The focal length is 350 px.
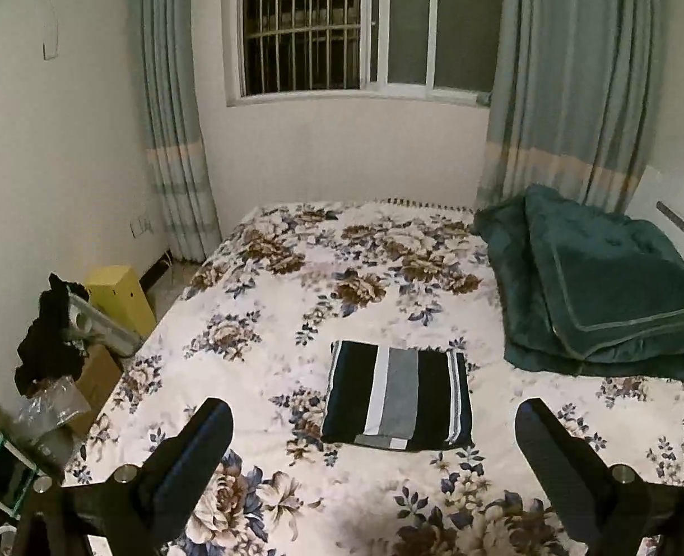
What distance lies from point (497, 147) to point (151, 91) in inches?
71.38

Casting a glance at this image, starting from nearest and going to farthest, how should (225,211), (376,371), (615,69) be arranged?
1. (376,371)
2. (615,69)
3. (225,211)

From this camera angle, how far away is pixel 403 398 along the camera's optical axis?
2.137ft

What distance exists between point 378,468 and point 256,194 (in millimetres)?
1670

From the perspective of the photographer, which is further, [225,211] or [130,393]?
[225,211]

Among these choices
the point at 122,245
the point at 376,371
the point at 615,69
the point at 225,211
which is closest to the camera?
the point at 376,371

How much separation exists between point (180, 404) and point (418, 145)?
1.490m

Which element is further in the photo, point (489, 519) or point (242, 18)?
point (242, 18)

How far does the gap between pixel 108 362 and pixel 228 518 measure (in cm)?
113.4

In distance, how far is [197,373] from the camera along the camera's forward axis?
0.820 metres

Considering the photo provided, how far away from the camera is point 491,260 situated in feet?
3.768

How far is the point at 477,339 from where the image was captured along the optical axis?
0.877 metres

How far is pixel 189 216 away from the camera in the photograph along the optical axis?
6.271ft

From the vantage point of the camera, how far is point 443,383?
0.685m

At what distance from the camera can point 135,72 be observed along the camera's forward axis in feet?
4.609

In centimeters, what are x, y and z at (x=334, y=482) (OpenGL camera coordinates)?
(-2.2, -39.8, -58.3)

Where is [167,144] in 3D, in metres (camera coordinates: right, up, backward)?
(-0.996, 0.762, -1.658)

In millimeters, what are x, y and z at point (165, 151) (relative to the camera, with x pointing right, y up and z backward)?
(-1027, 735, -1696)

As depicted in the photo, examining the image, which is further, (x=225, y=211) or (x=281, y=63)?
(x=225, y=211)

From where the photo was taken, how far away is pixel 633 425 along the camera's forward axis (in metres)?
0.583

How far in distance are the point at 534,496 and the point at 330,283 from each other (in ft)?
2.749

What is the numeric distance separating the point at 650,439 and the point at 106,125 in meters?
2.576

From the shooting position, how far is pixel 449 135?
4.949 feet
